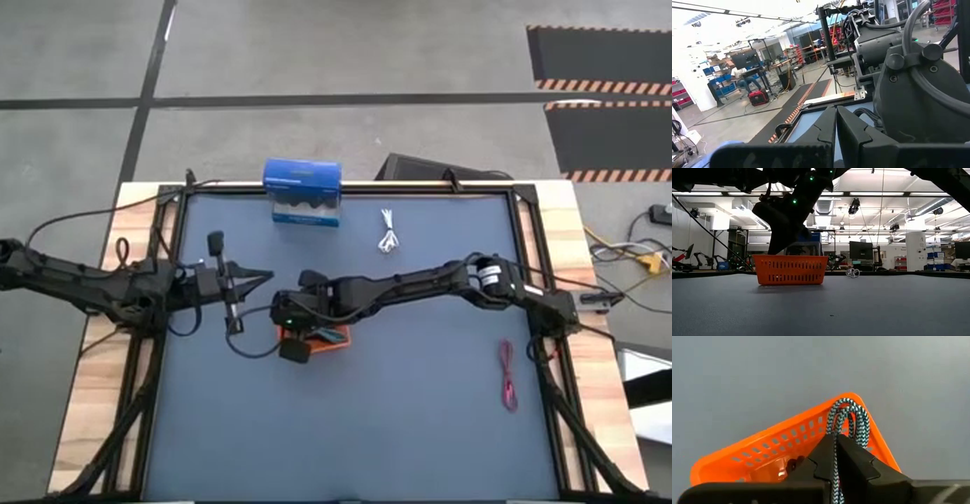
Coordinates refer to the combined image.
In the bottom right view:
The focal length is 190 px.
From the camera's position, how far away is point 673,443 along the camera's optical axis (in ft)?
0.505

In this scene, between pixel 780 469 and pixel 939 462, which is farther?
pixel 939 462

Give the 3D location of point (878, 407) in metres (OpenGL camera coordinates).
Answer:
(0.054, 0.012, -0.175)

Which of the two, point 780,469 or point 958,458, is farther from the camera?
point 958,458

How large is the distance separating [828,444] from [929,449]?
0.416 feet

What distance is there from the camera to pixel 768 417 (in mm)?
164

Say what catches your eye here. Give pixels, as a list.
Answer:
- teal-green cable [860, 427]

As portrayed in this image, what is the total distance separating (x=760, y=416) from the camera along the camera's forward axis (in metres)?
0.164

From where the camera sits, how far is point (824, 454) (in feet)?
0.258

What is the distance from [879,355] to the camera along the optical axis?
0.185 metres

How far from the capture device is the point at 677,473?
150 millimetres

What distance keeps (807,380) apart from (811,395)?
1.5cm

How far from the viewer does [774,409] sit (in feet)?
0.546

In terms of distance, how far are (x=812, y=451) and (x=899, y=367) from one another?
14.8 cm

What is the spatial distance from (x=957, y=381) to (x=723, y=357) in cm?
23.3

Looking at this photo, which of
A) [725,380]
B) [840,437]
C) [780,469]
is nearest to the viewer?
[840,437]

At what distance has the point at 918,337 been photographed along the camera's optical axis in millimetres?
193

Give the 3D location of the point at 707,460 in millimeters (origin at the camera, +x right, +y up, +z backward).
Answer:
(-61, -22, -99)
